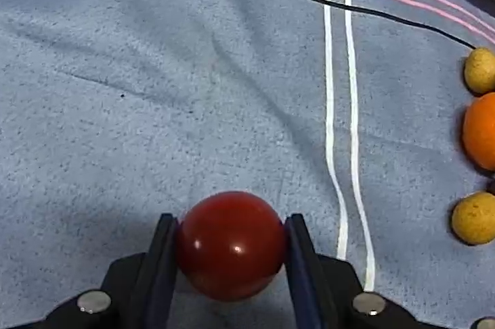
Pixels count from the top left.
In this picture, how far from the camera is the blue tablecloth located at column 95, row 69?
[1] 3.3 inches [2] 7.0 inches
[2]
What's the range from the camera to the red tomato located at column 230, row 244?
[1] 5.9 inches [2] 8.5 inches [3] 4.1 inches
[3]
Would a 2 inches slot accommodate the red tomato located at column 230, row 244 widthwise?
[1] Yes [2] No
[1]
Based on this photo, what's the distance between the blue tablecloth located at column 95, row 69 and the red tomato located at column 230, row 244?
[1] 1.8 inches [2] 1.2 inches [3] 2.8 inches [4] 4.3 inches
[4]
